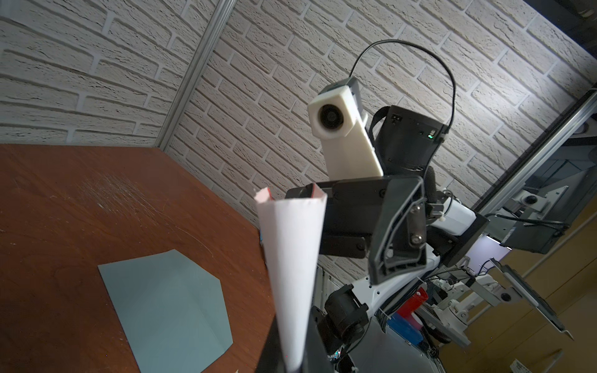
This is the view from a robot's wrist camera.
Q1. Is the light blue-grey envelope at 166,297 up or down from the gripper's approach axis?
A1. down

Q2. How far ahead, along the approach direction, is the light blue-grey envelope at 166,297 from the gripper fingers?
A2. around 19.6 cm

